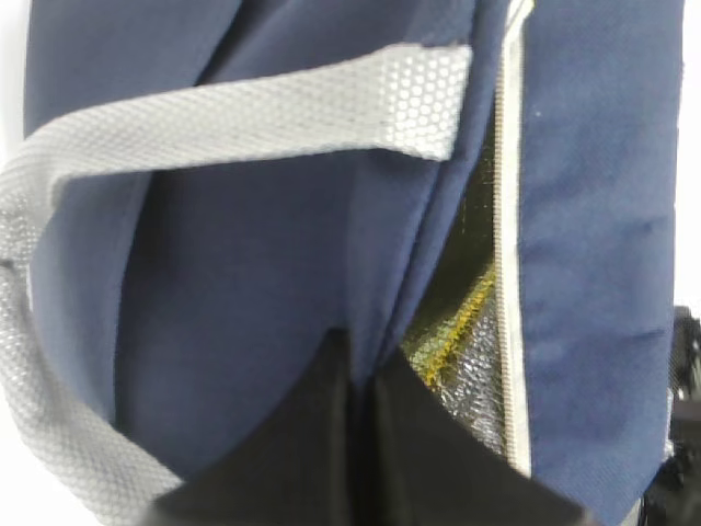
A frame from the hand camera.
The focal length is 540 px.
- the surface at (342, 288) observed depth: 12 centimetres.
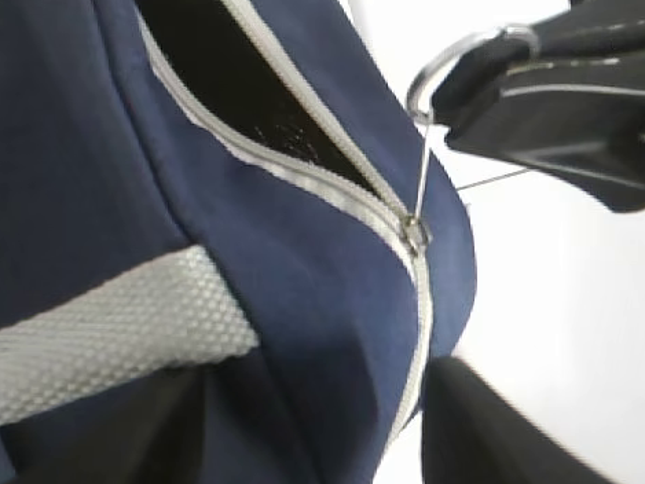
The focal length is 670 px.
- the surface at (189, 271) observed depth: 11 centimetres.
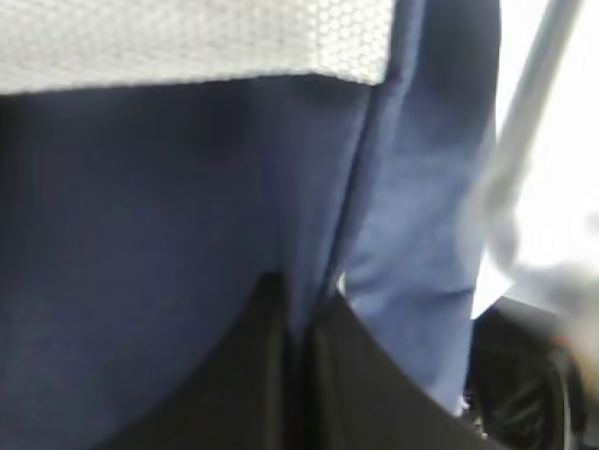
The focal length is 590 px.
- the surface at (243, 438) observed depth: 6 centimetres.
